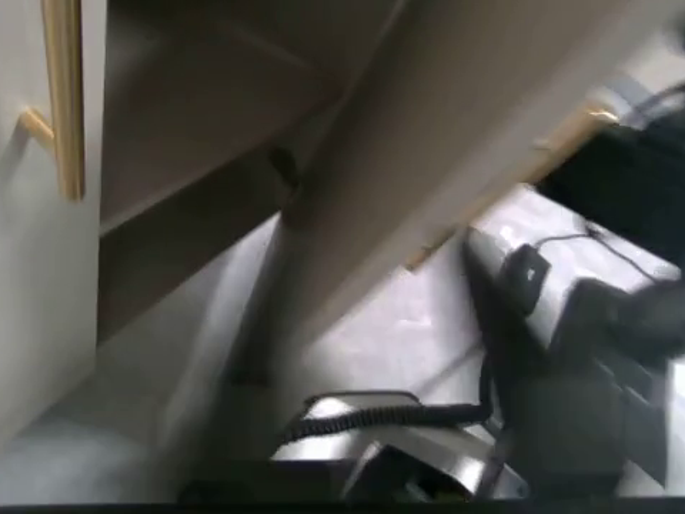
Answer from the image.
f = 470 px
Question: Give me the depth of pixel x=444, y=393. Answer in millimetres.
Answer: 812 mm

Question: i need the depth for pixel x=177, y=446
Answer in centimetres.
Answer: 63.6 cm

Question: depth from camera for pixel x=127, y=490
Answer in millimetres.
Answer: 587 mm

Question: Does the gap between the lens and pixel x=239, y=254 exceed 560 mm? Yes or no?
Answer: Yes

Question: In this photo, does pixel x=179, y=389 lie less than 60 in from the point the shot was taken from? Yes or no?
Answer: Yes

